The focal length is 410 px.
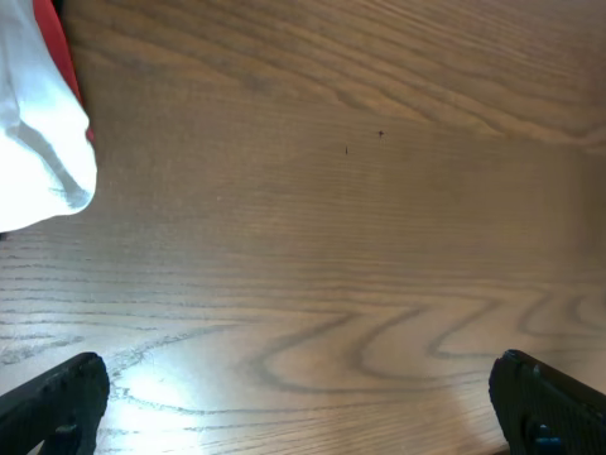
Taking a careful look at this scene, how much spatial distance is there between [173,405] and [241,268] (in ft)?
0.382

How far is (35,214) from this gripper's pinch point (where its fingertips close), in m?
0.167

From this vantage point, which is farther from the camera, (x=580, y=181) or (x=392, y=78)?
(x=580, y=181)

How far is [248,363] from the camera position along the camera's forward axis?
33.6cm

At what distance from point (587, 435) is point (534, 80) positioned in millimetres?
470

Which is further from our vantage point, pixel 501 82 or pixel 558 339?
pixel 558 339

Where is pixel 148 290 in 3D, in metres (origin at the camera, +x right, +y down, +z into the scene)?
(-0.111, 0.045, 0.294)

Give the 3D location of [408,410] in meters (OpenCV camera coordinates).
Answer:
(0.109, 0.189, 0.423)

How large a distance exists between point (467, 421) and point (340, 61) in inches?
16.23

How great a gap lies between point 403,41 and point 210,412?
35.5 centimetres

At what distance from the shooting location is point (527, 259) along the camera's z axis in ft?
1.560

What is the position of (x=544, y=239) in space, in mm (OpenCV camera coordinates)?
(287, 14, 486)

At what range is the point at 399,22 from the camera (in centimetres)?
35.8

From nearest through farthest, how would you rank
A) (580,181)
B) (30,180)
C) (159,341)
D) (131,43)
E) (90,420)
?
(90,420)
(30,180)
(131,43)
(159,341)
(580,181)

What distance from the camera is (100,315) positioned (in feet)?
0.924

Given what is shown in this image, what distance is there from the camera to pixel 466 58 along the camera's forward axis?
397 millimetres

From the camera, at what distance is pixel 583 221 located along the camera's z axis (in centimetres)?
51.6

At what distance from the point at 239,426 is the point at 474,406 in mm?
283

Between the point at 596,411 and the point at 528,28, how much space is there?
475mm

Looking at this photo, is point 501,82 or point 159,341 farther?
point 501,82

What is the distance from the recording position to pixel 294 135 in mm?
329

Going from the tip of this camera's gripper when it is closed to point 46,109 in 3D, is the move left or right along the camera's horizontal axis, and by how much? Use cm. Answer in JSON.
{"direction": "left", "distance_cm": 11.3}

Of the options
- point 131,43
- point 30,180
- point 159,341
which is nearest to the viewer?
point 30,180

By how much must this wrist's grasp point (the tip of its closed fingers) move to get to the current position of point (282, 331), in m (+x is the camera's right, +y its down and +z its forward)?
(-0.016, 0.054, 0.251)

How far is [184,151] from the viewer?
0.961 ft

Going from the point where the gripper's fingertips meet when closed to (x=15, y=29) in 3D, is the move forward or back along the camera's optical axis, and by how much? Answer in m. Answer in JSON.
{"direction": "forward", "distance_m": 0.064}

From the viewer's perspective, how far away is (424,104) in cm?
38.2
